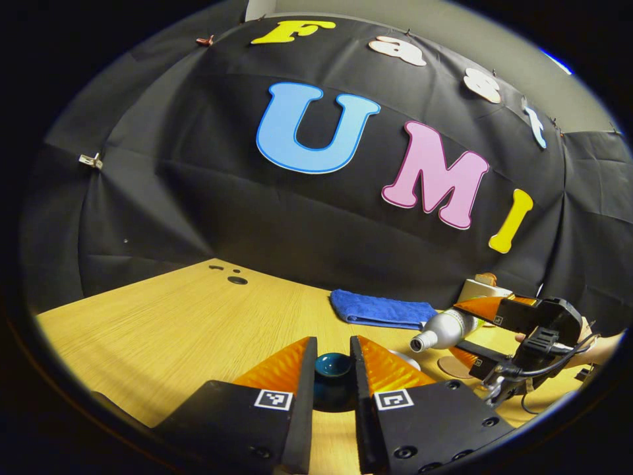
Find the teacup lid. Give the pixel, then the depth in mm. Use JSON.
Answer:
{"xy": [334, 365], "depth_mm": 107}

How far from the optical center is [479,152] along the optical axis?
548mm

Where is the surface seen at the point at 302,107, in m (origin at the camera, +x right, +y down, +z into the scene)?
(-0.054, -0.436, 0.522)

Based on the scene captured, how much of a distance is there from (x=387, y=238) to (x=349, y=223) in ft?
0.430

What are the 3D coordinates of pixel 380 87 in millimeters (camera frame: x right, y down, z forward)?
(190, -570, 511)

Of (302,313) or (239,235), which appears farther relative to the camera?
(239,235)

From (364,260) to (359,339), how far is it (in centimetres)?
53.5

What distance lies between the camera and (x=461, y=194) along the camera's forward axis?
58.9cm

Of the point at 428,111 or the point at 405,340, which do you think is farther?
the point at 428,111

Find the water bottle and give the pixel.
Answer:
[446, 328]

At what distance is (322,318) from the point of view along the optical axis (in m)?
0.433

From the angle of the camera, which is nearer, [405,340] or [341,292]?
[405,340]

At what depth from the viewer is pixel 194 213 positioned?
0.589m

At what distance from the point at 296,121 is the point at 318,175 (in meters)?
0.203

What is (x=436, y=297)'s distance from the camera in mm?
681

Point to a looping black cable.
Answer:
[539,371]

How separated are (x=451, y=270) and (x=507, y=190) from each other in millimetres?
448

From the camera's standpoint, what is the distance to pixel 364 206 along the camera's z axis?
0.609m

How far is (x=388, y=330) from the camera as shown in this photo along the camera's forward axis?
418 millimetres

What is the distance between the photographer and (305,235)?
63.6 cm
